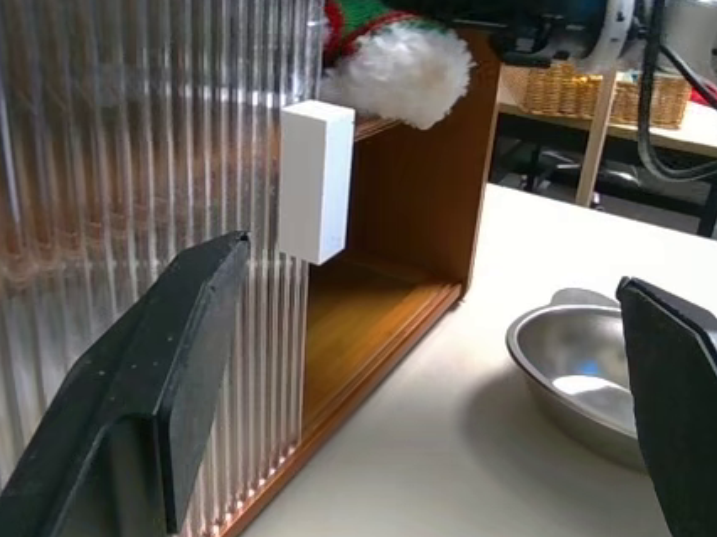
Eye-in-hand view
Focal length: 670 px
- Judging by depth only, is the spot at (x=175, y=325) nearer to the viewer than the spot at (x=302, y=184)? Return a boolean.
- True
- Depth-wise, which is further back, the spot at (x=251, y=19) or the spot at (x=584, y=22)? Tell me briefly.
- That's the spot at (x=584, y=22).
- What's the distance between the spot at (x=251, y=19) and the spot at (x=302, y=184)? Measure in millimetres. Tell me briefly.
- About 60 millimeters.
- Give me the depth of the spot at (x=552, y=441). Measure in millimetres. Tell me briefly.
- Depth: 370 millimeters.
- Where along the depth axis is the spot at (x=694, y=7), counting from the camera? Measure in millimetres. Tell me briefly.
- 329 millimeters or so.
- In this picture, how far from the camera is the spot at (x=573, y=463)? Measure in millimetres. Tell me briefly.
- Estimated at 355 millimeters.
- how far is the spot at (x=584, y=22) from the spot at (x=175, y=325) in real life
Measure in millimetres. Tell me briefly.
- Estimated: 309 millimeters.
